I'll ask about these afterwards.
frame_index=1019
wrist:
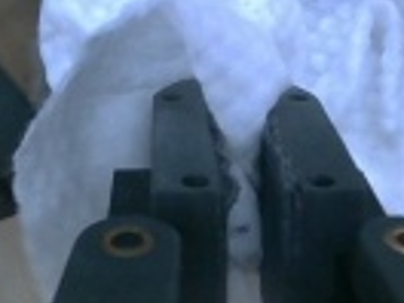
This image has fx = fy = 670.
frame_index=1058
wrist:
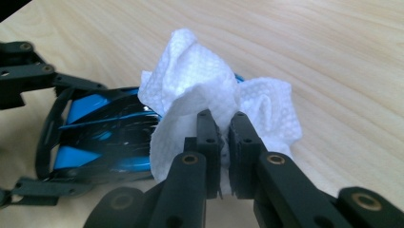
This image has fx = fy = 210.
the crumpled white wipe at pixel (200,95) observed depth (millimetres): 91
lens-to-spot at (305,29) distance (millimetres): 170
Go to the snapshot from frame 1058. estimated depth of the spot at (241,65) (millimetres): 168
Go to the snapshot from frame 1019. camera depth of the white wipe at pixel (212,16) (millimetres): 87
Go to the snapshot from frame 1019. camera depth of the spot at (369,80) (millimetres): 94
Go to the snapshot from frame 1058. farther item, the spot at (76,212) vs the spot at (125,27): spot at (125,27)
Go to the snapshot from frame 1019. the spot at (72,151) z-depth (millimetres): 91
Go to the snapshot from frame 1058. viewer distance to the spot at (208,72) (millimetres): 95
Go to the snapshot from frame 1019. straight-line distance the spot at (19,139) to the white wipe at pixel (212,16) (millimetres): 33
